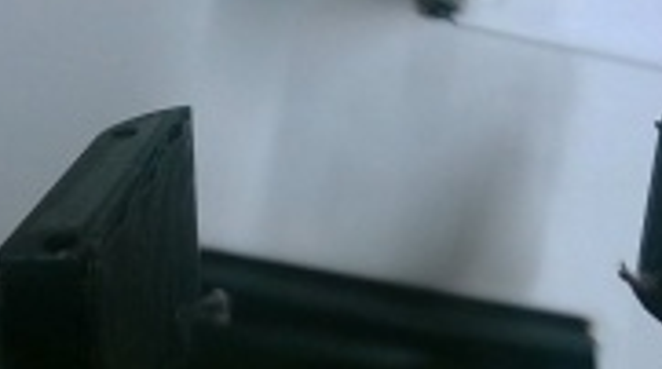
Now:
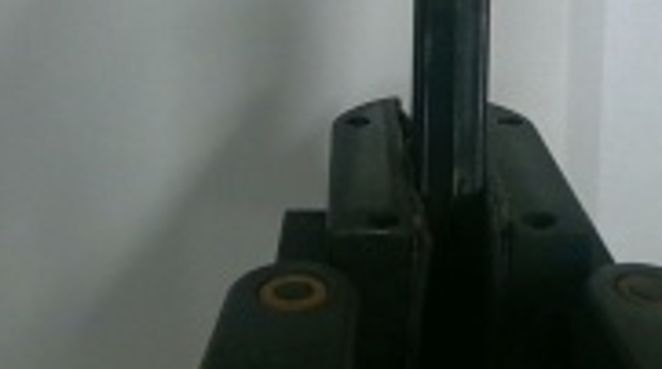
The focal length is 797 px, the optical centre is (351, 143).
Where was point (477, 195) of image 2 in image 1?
on the gripper
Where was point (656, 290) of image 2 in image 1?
on the gripper
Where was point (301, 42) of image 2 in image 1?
out of view
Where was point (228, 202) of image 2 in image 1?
out of view
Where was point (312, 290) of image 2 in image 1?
on the gripper
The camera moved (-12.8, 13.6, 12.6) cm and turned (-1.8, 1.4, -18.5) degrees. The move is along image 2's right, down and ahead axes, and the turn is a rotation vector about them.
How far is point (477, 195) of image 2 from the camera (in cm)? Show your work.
In image 1: it moves with the camera, so can't triangulate
Estimated depth ≈ 8.5 cm
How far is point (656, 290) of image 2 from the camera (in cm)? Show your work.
In image 1: it moves with the camera, so can't triangulate
Estimated depth ≈ 7.4 cm
